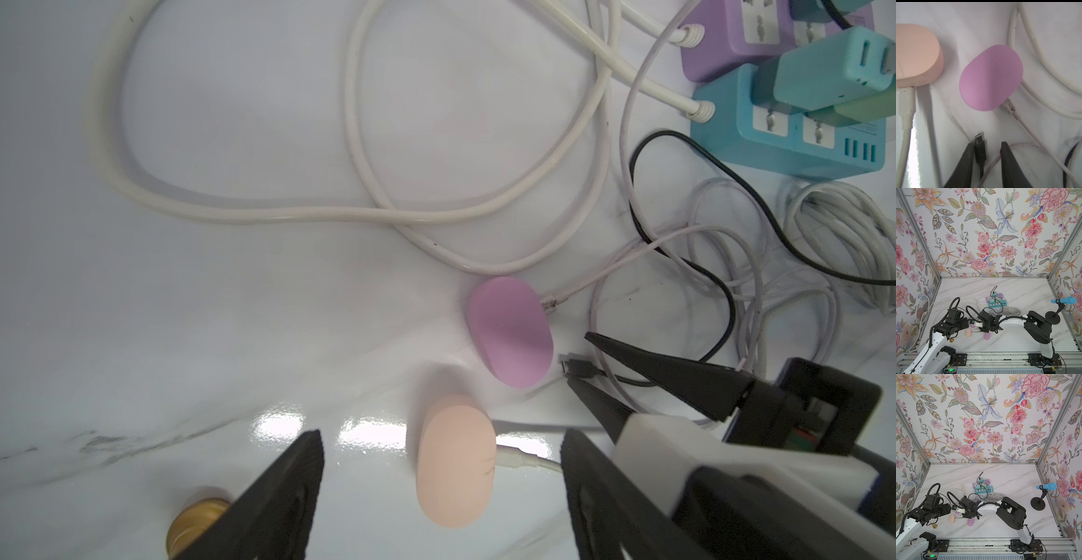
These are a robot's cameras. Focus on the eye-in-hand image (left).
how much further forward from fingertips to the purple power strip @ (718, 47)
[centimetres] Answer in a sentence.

To be level with the purple power strip @ (718, 47), the gripper must still advance 19.2 centimetres.

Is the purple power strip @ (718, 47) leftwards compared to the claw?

no

